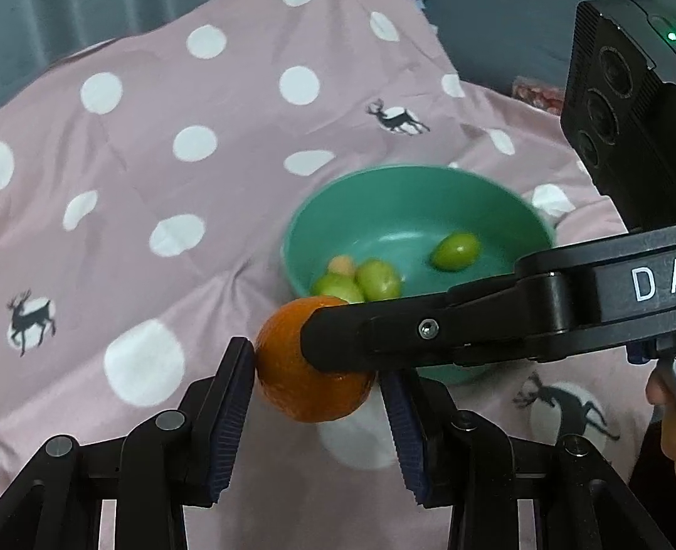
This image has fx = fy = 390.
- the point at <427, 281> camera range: 34.3 cm
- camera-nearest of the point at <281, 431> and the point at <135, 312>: the point at <281, 431>
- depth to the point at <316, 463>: 23.1 cm
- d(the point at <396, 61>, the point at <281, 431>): 61.1 cm
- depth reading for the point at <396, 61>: 59.9 cm
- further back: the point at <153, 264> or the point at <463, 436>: the point at <153, 264>
